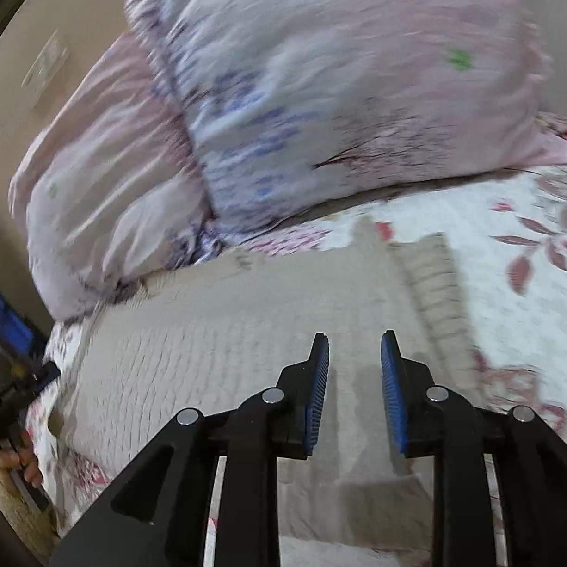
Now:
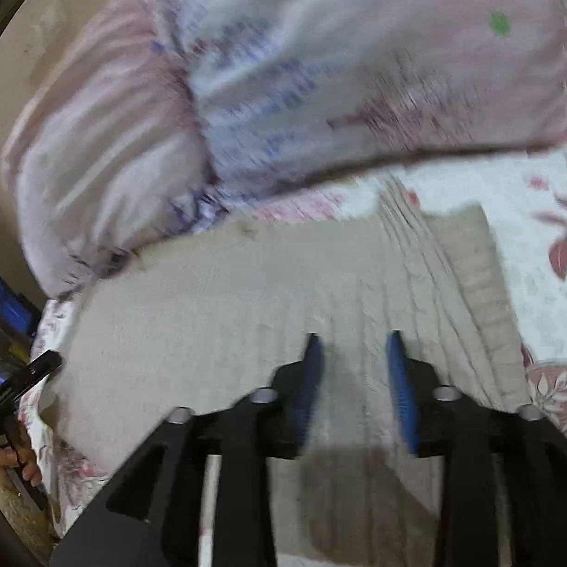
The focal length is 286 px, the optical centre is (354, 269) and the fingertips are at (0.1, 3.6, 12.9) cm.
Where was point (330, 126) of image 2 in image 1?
[313, 167]
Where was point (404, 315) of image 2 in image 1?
[375, 330]
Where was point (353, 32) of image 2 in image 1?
[329, 80]
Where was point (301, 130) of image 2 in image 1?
[288, 171]
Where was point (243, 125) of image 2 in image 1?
[235, 167]
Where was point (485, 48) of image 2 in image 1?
[448, 84]
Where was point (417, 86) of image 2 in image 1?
[389, 125]
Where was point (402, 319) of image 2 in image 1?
[373, 334]
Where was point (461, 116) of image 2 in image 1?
[431, 150]
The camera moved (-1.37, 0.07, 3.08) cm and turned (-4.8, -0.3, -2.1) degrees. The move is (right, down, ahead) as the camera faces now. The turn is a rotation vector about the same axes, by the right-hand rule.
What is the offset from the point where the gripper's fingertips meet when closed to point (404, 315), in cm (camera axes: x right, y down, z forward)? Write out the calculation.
In image 1: (375, 330)
Lens distortion: small
Corrected for the turn = (375, 330) rotated by (4.8, 0.3, 2.1) degrees = (374, 306)
Shift in x = 374 - 404 = -30 px
Pixels from centre = 374 - 354 = 20 px
Depth = (focal length × move right - pixels from centre × move ahead) / shift = (286 × (-1.37) - 20 × 3.08) / (-30) = (-391.82 - 61.6) / (-30) = -453.42 / (-30) = 15.1 cm
Right of the camera = (x - centre x) × depth / focal length = (404 - 354) × 15.1 / 286 = 2.6 cm
Down from the camera = (y - centre y) × depth / focal length = (315 - 269) × 15.1 / 286 = 2.4 cm
From the fingertips = (right, down, depth) - fingertips = (2.6, 2.4, 15.1) - (0.1, 3.6, 12.9) = (2.5, -1.2, 2.2) cm
Would closing now pinch that exact spot? no
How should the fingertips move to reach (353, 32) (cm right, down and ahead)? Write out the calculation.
In image 1: (329, 80)
Lens distortion: too large to triangulate
Estimated depth ≈ 16.4 cm
Right of the camera ≈ -0.1 cm
Down from the camera ≈ -18.2 cm
From the fingertips = (right, down, depth) - fingertips = (-0.1, -18.2, 16.4) - (0.1, 3.6, 12.9) = (-0.2, -21.8, 3.5) cm
Would closing now pinch that exact spot? no
